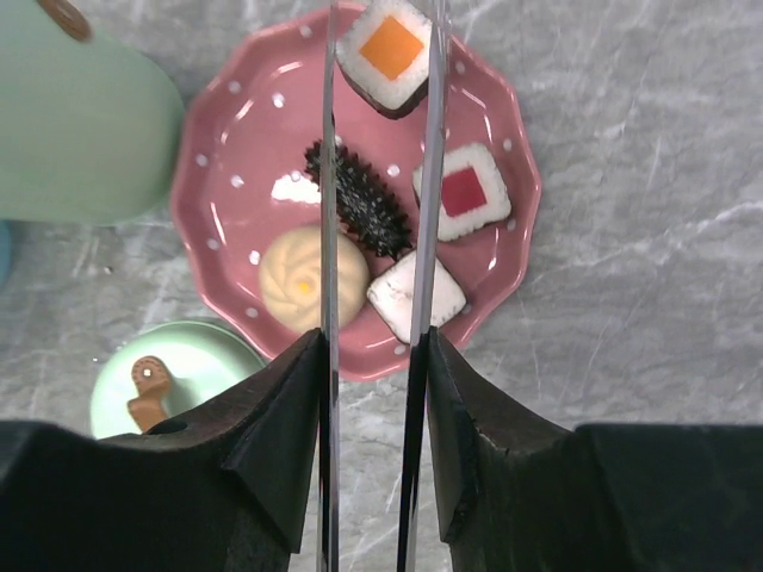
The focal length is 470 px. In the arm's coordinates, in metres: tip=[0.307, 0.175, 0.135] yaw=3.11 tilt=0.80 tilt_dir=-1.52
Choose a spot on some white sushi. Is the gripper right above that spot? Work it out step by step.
White sushi: at (390, 292)
Going straight down, the gripper lands at: (397, 305)
Error right in the image ≈ -0.004 m
Error up in the image ≈ 0.007 m
Image right, in the arm's axes = (cos(yaw), sin(yaw)) = (cos(3.11), sin(3.11)) = (-1.000, 0.032)
Image up, in the arm's axes = (-sin(yaw), cos(yaw)) = (-0.032, -1.000)
Move = error right × image right + error up × image up = -0.004 × (-1.000, 0.032) + 0.007 × (-0.032, -1.000) = (0.004, -0.007) m
Target = tip + move = (0.307, 0.175) + (0.004, -0.007) = (0.311, 0.168) m
Length of the move = √(0.004² + (-0.007)²) = 0.008 m
Lined up (within 0.02 m)? 0.008 < 0.02, so yes
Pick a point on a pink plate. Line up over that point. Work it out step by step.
Pink plate: at (242, 191)
Going straight down, the gripper lands at: (397, 305)
Error right in the image ≈ -0.090 m
Error up in the image ≈ 0.062 m
Image right, in the arm's axes = (cos(yaw), sin(yaw)) = (cos(3.11), sin(3.11)) = (-1.000, 0.032)
Image up, in the arm's axes = (-sin(yaw), cos(yaw)) = (-0.032, -1.000)
Move = error right × image right + error up × image up = -0.090 × (-1.000, 0.032) + 0.062 × (-0.032, -1.000) = (0.088, -0.065) m
Target = tip + move = (0.307, 0.175) + (0.088, -0.065) = (0.395, 0.110) m
Length of the move = √(0.088² + (-0.065)²) = 0.109 m
Lined up before moving (within 0.02 m)? 0.109 ≥ 0.02, so no
